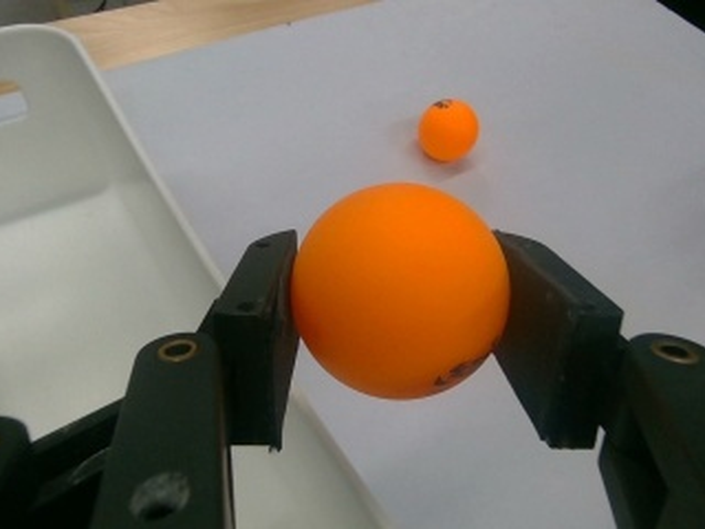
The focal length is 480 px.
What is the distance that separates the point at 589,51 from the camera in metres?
0.441

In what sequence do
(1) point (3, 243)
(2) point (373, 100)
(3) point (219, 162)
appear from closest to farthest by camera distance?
(1) point (3, 243)
(3) point (219, 162)
(2) point (373, 100)

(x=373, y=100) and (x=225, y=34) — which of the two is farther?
(x=225, y=34)

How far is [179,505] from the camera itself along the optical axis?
0.155 ft

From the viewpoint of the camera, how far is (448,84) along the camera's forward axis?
384 mm

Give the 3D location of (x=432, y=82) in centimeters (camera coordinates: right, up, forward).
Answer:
(6.4, 14.5, 38.2)

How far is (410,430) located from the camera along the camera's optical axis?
0.760ft

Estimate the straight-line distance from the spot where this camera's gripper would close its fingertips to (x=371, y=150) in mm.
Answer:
233

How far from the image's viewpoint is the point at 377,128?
1.129ft

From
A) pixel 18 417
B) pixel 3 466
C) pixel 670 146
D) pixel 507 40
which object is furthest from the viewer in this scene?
pixel 507 40

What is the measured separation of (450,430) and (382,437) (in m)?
0.035

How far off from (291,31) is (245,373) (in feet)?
1.239

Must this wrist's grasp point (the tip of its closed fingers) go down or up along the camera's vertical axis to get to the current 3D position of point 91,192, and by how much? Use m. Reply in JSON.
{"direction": "up", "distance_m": 0.043}

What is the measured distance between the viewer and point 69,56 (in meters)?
0.210

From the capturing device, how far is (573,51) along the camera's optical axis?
0.438 metres

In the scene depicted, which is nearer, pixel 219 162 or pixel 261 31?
pixel 219 162

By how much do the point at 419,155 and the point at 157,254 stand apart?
0.186 m

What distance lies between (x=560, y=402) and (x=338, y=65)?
351 mm

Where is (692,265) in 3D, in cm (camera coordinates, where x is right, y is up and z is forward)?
(22.6, -0.1, 32.0)

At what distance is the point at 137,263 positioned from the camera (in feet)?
0.835

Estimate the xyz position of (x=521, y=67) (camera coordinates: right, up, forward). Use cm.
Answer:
(14.5, 16.9, 41.2)

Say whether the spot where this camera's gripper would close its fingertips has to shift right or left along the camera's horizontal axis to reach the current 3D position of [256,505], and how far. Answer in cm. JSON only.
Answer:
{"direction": "left", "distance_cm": 4.9}

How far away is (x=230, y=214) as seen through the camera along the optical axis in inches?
11.23

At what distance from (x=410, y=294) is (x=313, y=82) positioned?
31.6cm

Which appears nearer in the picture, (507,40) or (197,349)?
(197,349)

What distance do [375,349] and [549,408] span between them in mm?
30

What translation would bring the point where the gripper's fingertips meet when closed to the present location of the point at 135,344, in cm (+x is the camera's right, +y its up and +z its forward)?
(-11.4, -3.7, 12.0)
